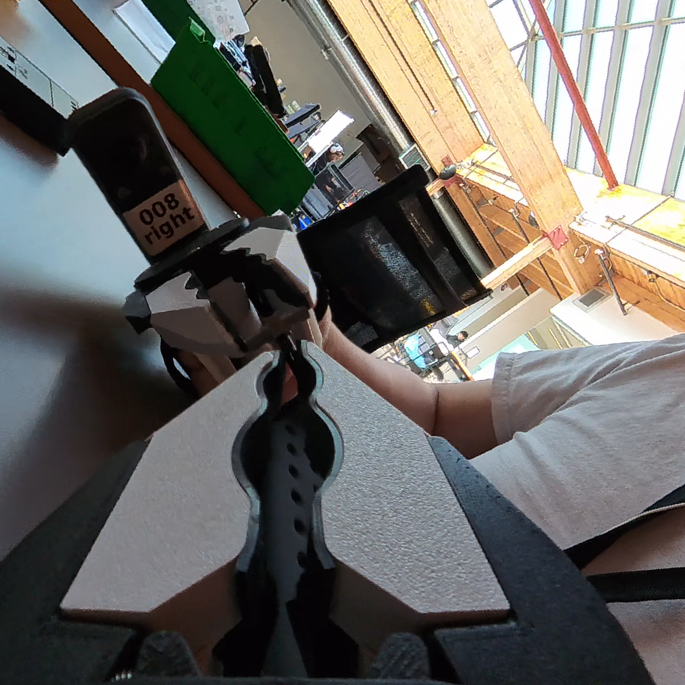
The scene depth at the black perforated beam seen at column 289, row 498 is 249 millimetres.
The distance between the lens and point column 0, row 452 is 146 millimetres.
Of point column 139, row 501 and point column 25, row 29, the more distant from the viewpoint is point column 25, row 29.
The camera is separated from point column 73, row 132 by 229 millimetres.
The depth gap between point column 572, row 636 and the farther point column 4, row 319 is 129 millimetres.
Point column 200, row 312 appears at a camera distance of 165 millimetres.
Point column 200, row 312 and point column 572, row 636 sit about 141 millimetres from each other.
